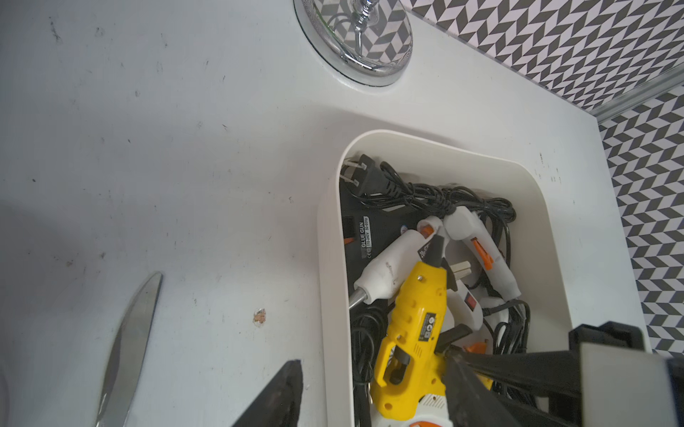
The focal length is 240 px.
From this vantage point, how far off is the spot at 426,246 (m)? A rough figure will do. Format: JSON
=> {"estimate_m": 0.21}
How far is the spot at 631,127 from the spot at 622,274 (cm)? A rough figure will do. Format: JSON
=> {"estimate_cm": 36}
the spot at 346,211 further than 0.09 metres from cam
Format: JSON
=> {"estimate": true}
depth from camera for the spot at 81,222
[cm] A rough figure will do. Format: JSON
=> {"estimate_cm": 16}
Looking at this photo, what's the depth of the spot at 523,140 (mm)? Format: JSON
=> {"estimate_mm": 459}
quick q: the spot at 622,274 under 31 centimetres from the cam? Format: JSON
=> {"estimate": false}
